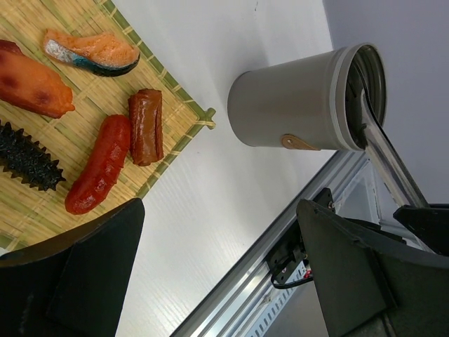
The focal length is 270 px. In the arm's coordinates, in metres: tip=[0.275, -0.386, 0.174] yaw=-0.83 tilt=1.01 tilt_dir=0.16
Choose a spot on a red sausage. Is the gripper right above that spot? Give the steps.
Red sausage: pixel (99, 177)
Spot straight below the gripper: (118, 180)
Error right in the picture ≈ -0.024 m
Error up in the picture ≈ 0.006 m
Picture right, in the arm's axes = (cos(yaw), sin(yaw)) = (cos(-0.83), sin(-0.83)) = (0.675, -0.738)
Picture up, in the arm's axes = (-sin(yaw), cos(yaw)) = (0.738, 0.675)
Move = error right × picture right + error up × picture up = -0.024 × (0.675, -0.738) + 0.006 × (0.738, 0.675) = (-0.012, 0.022) m
Goal = tip + move = (0.275, -0.386) + (-0.012, 0.022) = (0.263, -0.364) m
Distance to move = √((-0.012)² + 0.022²) = 0.025 m
Lined up (within 0.02 m)? 0.025 ≥ 0.02, so no
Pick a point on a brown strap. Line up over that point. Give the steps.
Brown strap: pixel (290, 142)
Spot straight below the gripper: (118, 180)
Error right in the picture ≈ 0.166 m
Error up in the picture ≈ 0.041 m
Picture right, in the arm's axes = (cos(yaw), sin(yaw)) = (cos(-0.83), sin(-0.83)) = (0.675, -0.738)
Picture up, in the arm's axes = (-sin(yaw), cos(yaw)) = (0.738, 0.675)
Move = error right × picture right + error up × picture up = 0.166 × (0.675, -0.738) + 0.041 × (0.738, 0.675) = (0.142, -0.095) m
Goal = tip + move = (0.275, -0.386) + (0.142, -0.095) = (0.417, -0.481) m
Distance to move = √(0.142² + (-0.095)²) = 0.171 m
Lined up to begin with (within 0.02 m)? 0.171 ≥ 0.02, so no
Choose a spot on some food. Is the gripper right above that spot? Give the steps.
Food: pixel (31, 87)
Spot straight below the gripper: (118, 180)
Error right in the picture ≈ -0.070 m
Error up in the picture ≈ 0.075 m
Picture right, in the arm's axes = (cos(yaw), sin(yaw)) = (cos(-0.83), sin(-0.83)) = (0.675, -0.738)
Picture up, in the arm's axes = (-sin(yaw), cos(yaw)) = (0.738, 0.675)
Move = error right × picture right + error up × picture up = -0.070 × (0.675, -0.738) + 0.075 × (0.738, 0.675) = (0.008, 0.102) m
Goal = tip + move = (0.275, -0.386) + (0.008, 0.102) = (0.283, -0.284) m
Distance to move = √(0.008² + 0.102²) = 0.102 m
Lined up (within 0.02 m)? 0.102 ≥ 0.02, so no
